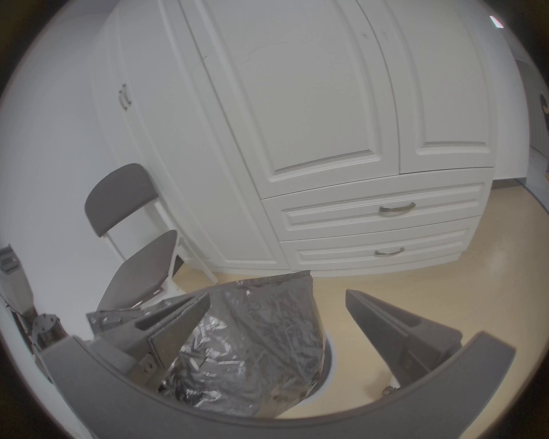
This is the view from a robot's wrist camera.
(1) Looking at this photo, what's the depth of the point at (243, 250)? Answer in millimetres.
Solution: 657
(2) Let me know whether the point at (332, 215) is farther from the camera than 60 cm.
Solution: no
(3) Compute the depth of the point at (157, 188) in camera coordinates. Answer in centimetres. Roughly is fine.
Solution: 57
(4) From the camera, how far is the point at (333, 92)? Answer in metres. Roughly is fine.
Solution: 0.24
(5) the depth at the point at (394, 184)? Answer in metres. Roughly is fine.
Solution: 0.32
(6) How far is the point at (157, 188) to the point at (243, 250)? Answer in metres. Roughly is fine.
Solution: 0.50
